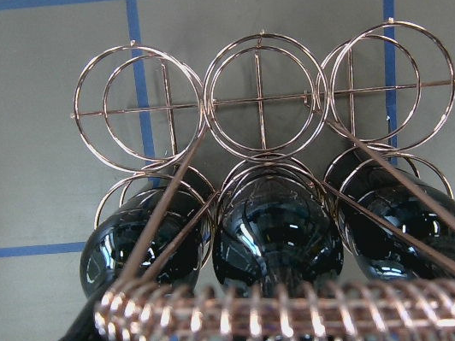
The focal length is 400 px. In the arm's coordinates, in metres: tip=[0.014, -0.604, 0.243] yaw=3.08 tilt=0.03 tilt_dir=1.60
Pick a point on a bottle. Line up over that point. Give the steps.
Bottle: at (384, 255)
Where the gripper would land: (269, 201)
Offset right in the image ≈ 0.065 m
Offset up in the image ≈ -0.002 m
Image right, in the arm's axes = (cos(yaw), sin(yaw)) = (cos(3.08), sin(3.08)) = (-0.998, 0.062)
Image up, in the arm's axes = (-sin(yaw), cos(yaw)) = (-0.062, -0.998)
Move = offset right · image right + offset up · image up = 0.065 · (-0.998, 0.062) + (-0.002) · (-0.062, -0.998) = (-0.065, 0.006) m
Goal = tip + move = (0.014, -0.604) + (-0.065, 0.006) = (-0.051, -0.598) m
Distance to move = √((-0.065)² + 0.006²) = 0.065 m
Lined up before the move (within 0.02 m)? 0.065 ≥ 0.02, so no
